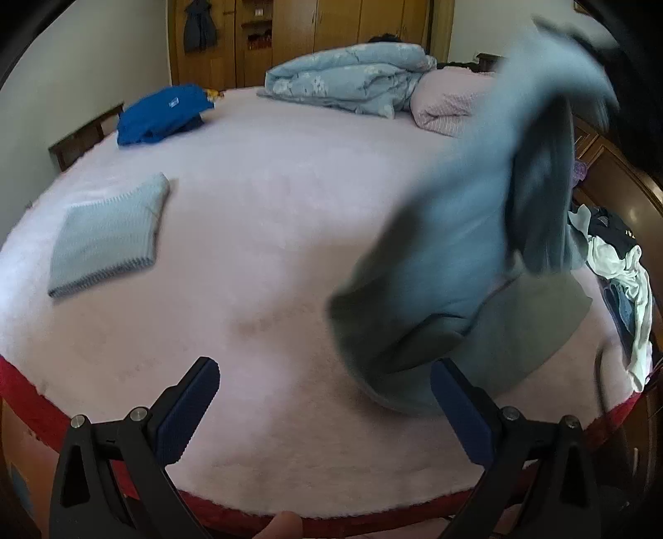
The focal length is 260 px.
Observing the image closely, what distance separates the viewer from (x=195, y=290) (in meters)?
0.23

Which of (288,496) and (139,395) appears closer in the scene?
(288,496)

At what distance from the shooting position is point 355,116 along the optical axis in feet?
2.09

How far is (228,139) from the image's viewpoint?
0.47m

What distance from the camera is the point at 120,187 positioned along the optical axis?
0.35m

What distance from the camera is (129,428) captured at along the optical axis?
0.166ft

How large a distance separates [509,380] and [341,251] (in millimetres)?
227

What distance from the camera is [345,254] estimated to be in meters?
0.27

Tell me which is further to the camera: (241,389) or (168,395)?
(241,389)

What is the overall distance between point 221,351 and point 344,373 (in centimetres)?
10.5

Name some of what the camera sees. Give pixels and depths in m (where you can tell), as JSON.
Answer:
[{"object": "grey-green knitted sweater", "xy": [468, 257]}, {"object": "pink bed", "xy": [290, 232], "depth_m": 0.287}, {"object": "folded striped garment", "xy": [108, 236], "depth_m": 0.240}, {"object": "light blue quilt", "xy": [352, 83], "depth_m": 0.587}, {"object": "blue garment", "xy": [164, 114], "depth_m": 0.456}]

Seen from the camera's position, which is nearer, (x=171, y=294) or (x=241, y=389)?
(x=241, y=389)

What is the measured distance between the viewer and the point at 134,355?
0.18 meters

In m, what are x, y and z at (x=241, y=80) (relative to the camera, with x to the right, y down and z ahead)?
(-0.761, -1.932, 1.722)

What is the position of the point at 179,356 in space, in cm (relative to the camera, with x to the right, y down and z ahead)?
(-12.5, 6.2, 19.0)

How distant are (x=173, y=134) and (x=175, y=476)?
0.75 m

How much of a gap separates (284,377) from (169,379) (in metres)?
0.10

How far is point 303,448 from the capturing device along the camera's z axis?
158 millimetres
